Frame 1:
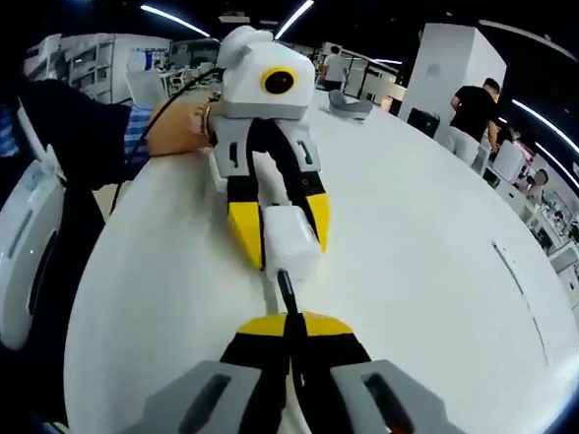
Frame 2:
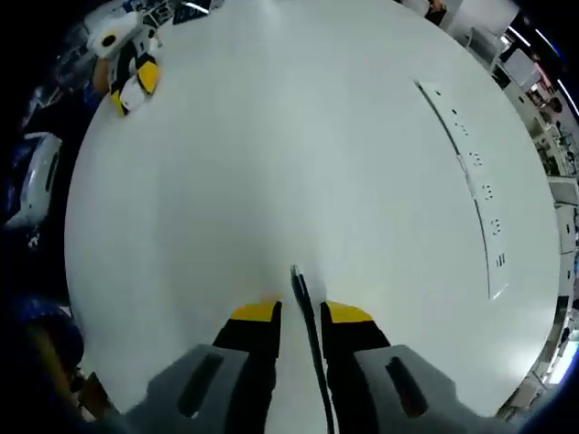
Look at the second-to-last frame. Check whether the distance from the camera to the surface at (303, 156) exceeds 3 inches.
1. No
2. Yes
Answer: 2
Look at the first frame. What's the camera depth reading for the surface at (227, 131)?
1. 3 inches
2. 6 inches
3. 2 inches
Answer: 2
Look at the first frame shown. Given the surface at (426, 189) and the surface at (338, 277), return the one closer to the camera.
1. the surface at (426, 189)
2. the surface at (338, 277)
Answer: 2
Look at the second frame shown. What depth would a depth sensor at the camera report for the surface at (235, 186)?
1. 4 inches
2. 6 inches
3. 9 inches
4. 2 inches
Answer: 2
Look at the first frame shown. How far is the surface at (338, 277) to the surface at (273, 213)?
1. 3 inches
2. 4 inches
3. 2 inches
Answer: 1
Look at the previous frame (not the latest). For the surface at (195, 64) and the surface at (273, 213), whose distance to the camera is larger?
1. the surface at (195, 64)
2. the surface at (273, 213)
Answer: 1
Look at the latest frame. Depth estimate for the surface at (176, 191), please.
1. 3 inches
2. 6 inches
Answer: 2
